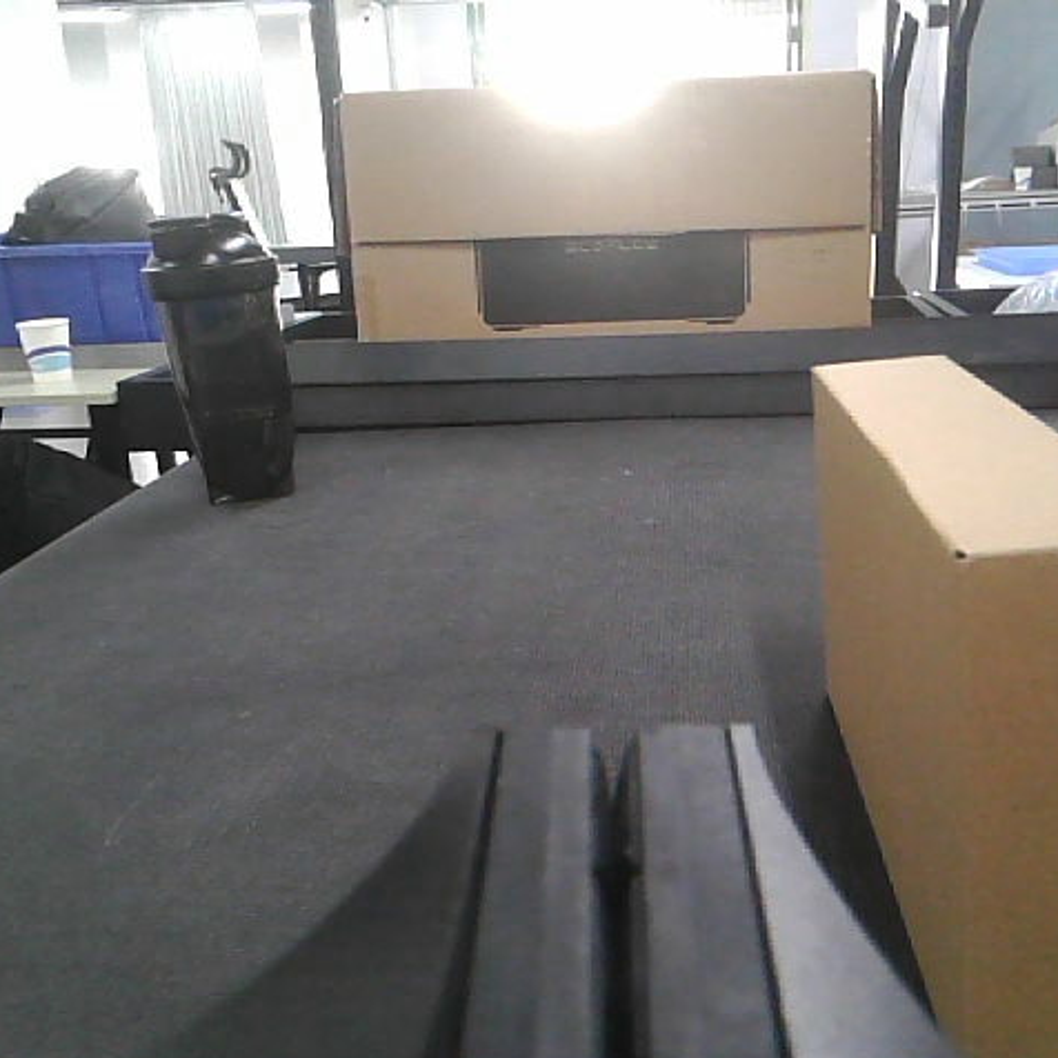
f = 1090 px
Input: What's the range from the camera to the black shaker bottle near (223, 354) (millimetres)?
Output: 764 millimetres.
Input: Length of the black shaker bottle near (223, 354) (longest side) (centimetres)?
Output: 20.2 centimetres.
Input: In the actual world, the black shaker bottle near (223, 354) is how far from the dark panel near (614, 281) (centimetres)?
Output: 36.3 centimetres.
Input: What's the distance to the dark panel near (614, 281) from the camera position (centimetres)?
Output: 98.0 centimetres.
